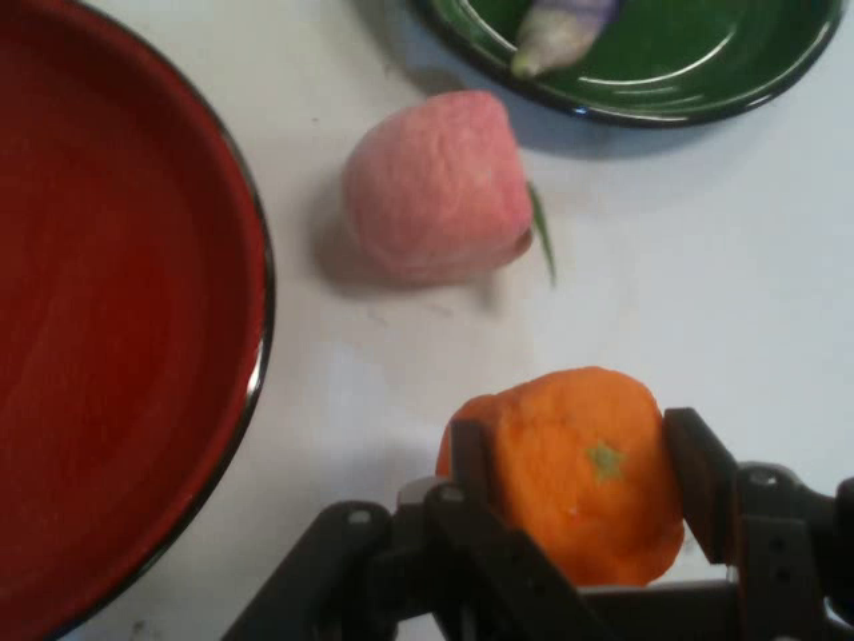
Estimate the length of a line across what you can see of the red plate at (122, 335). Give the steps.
Physical size ≈ 18.1 cm
Opposite edges: (137, 38), (137, 578)
Apparent size = 578 - 38 = 540 px
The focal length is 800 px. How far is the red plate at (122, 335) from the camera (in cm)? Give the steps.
Distance from the camera = focal length × physical size / apparent size = 800 × 18.1 / 540 = 26.8 cm
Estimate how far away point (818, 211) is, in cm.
36.3
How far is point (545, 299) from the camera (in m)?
0.329
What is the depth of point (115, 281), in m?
0.294
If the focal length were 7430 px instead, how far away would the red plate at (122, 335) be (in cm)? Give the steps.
Distance from the camera = focal length × physical size / apparent size = 7430 × 18.1 / 540 = 249.0 cm
